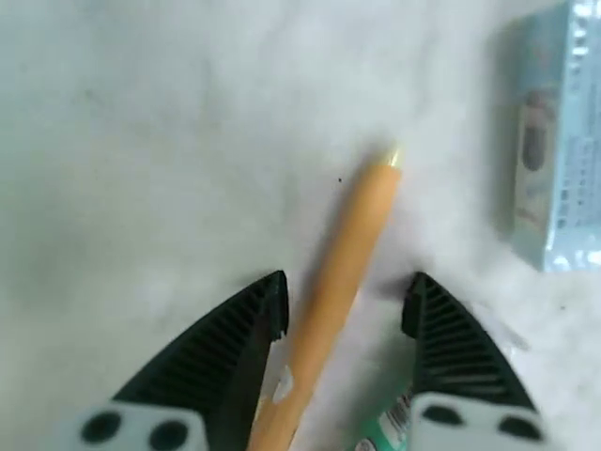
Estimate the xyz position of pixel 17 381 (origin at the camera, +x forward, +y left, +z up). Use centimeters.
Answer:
(14.7, 10.2, -5.4)

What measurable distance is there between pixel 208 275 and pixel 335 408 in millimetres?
66

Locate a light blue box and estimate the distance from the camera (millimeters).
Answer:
(556, 141), 116 millimeters

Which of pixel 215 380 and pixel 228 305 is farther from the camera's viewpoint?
pixel 228 305

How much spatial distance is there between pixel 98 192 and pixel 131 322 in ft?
0.146

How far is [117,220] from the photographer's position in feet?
0.442

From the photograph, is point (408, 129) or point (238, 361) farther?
point (408, 129)

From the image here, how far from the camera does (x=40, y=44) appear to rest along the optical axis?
12.1 cm

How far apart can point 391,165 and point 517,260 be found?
52 mm

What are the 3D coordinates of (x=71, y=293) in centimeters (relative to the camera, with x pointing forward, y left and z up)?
(14.0, 7.9, -2.2)

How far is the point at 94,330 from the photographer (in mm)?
143

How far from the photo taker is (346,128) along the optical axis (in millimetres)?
126

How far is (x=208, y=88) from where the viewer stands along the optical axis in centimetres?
12.4

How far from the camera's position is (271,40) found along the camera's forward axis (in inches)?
4.70

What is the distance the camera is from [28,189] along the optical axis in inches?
5.17

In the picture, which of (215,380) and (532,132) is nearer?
(215,380)

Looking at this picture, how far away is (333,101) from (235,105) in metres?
0.029

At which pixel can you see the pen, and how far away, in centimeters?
(343, 255), 13.1 centimeters

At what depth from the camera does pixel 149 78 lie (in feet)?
0.406
